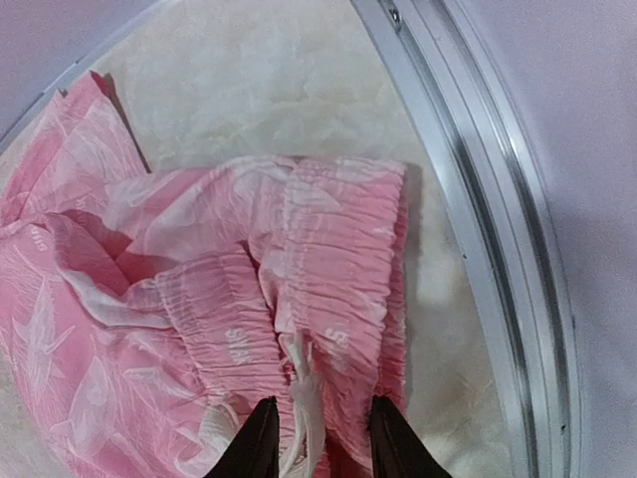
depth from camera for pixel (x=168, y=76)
6.3 inches.

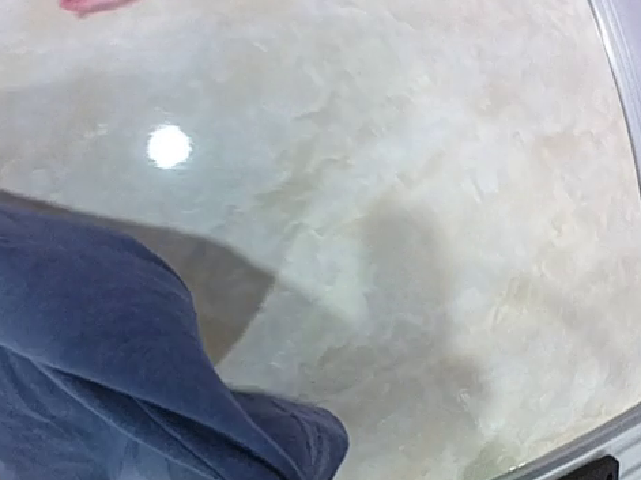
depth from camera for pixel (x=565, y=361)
10.5 inches.

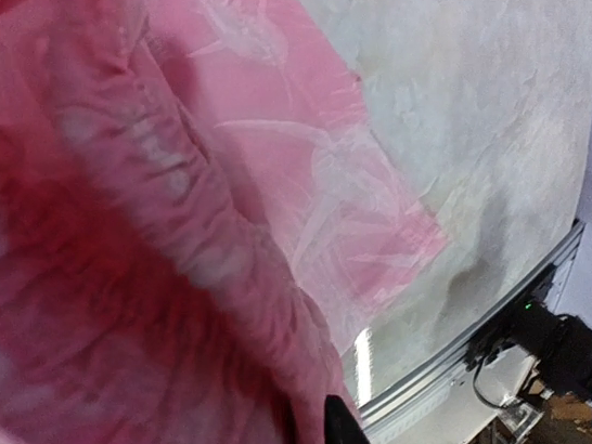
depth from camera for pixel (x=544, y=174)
12.7 inches.

